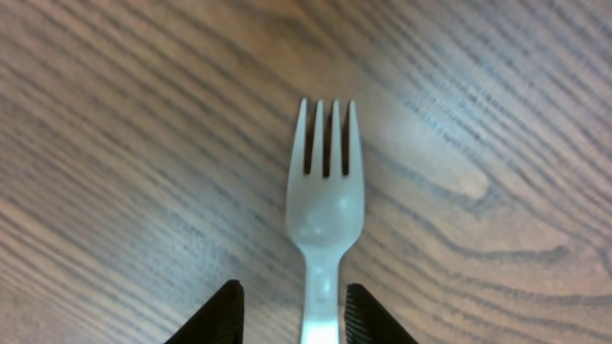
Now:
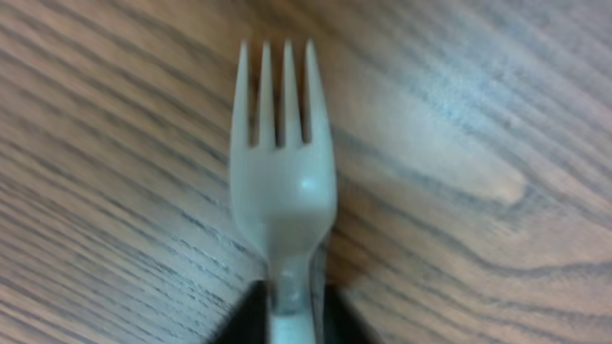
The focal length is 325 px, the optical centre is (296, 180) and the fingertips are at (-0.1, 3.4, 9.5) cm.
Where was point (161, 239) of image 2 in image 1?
[194, 205]
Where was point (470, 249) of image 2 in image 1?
[442, 233]
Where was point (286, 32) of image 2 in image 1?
[315, 50]
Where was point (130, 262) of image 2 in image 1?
[165, 223]
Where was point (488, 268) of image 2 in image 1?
[455, 249]
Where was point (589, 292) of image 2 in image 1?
[530, 275]
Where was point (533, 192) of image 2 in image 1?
[494, 191]
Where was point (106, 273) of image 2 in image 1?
[143, 231]
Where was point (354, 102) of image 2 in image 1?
[362, 109]
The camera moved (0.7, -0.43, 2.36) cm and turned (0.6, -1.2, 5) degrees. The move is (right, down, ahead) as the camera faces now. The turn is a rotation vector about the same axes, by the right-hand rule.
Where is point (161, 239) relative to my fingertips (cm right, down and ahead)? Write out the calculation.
Same point in image 1: (194, 205)
Lens distortion: small
Without the rotation = (194, 205) rotated by (-0.6, 1.2, -5) degrees = (204, 217)
Disparity in x = 204 - 161 = 43 px
Pixels from centre = 204 - 296 = -92 px
Depth = (focal length * move right - pixels from centre * move ahead) / disparity = (325 * 0.7 - (-92) * 2.36) / 43 = (227.5 - (-217.12)) / 43 = 444.62 / 43 = 10.3 cm
Right of the camera = (x - centre x) * depth / focal length = (161 - 296) * 10.3 / 325 = -4.3 cm
Down from the camera = (y - centre y) * depth / focal length = (239 - 180) * 10.3 / 325 = 1.9 cm
Offset = (right, down, depth) - fingertips = (-4.3, 1.9, 10.3) - (-0.1, 3.4, 9.5) = (-4.2, -1.5, 0.8) cm
Would closing now pinch that exact spot? maybe
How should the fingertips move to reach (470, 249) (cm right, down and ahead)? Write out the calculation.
Same point in image 1: (442, 233)
Lens distortion: small
Without the rotation = (442, 233) rotated by (-0.6, 1.2, -5) degrees = (455, 224)
Disparity in y = 224 - 249 = -25 px
Pixels from centre = 224 - 180 = 44 px
Depth = (focal length * move down - pixels from centre * move ahead) / disparity = (325 * (-0.43) - 44 * 2.36) / (-25) = (-139.75 - 103.84) / (-25) = -243.59 / (-25) = 9.7 cm
Right of the camera = (x - centre x) * depth / focal length = (470 - 296) * 9.7 / 325 = 5.2 cm
Down from the camera = (y - centre y) * depth / focal length = (249 - 180) * 9.7 / 325 = 2.1 cm
Offset = (right, down, depth) - fingertips = (5.2, 2.1, 9.7) - (-0.1, 3.4, 9.5) = (5.3, -1.3, 0.2) cm
Would closing now pinch that exact spot? no
